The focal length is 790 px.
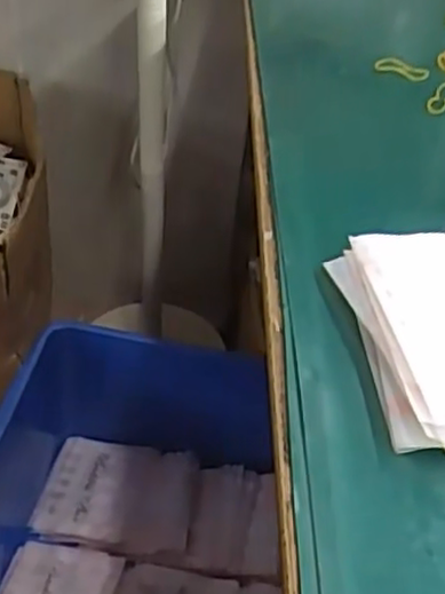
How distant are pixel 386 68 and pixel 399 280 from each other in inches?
16.26

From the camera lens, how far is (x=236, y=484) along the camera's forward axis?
131.2 cm

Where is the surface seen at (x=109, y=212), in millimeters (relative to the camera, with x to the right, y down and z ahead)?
(-255, -187, 1767)

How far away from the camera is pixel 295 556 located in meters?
0.424

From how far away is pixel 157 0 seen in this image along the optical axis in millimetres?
1069

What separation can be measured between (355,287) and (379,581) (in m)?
0.224

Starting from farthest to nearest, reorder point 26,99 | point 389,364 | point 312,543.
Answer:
point 26,99 > point 389,364 > point 312,543

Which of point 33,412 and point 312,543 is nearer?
point 312,543

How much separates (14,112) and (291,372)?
38.50 inches

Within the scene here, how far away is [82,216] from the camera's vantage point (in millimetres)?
1779

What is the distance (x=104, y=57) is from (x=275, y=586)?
0.934 metres

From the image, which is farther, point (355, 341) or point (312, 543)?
point (355, 341)

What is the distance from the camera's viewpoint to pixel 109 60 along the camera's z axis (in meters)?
1.405

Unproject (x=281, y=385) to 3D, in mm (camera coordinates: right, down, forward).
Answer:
(39, 59, 519)

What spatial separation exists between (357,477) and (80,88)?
45.51 inches

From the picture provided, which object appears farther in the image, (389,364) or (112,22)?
(112,22)

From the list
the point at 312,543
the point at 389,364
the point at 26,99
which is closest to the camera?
the point at 312,543

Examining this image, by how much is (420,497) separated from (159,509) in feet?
2.872

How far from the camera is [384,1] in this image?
1105 millimetres

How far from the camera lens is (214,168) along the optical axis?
150.5cm

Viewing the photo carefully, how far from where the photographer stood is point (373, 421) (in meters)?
0.501

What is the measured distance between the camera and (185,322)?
5.402 feet

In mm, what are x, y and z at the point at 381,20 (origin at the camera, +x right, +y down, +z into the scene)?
(216, -375, 1101)
